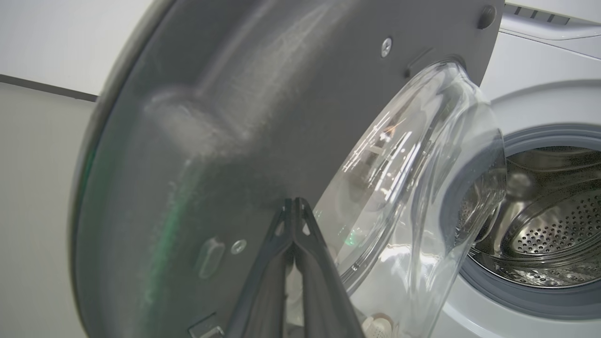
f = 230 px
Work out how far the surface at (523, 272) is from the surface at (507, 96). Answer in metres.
The surface at (523, 272) and the surface at (507, 96) sit about 0.312 metres from each other.

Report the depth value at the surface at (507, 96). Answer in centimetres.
The surface at (507, 96) has a depth from the camera of 33.2 centimetres.

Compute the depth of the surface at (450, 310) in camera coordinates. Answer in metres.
The depth of the surface at (450, 310) is 0.438 metres.

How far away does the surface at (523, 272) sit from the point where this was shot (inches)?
In camera coordinates, the surface at (523, 272) has a depth of 15.4 inches.

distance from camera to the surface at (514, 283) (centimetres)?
The camera sees the surface at (514, 283) at a depth of 38.7 centimetres.

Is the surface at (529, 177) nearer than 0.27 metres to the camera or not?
No

